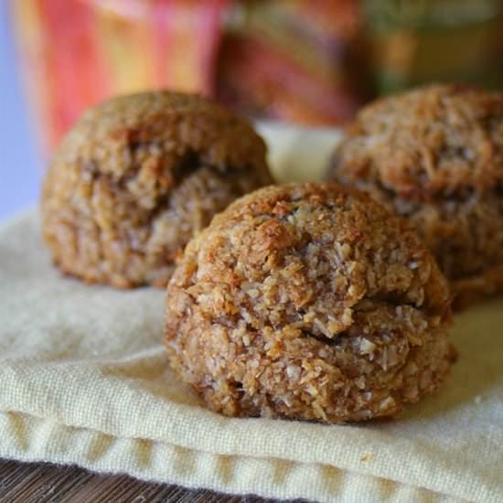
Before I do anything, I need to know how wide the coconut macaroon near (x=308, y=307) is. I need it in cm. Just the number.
4.5
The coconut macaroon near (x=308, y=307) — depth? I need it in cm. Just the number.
20.5
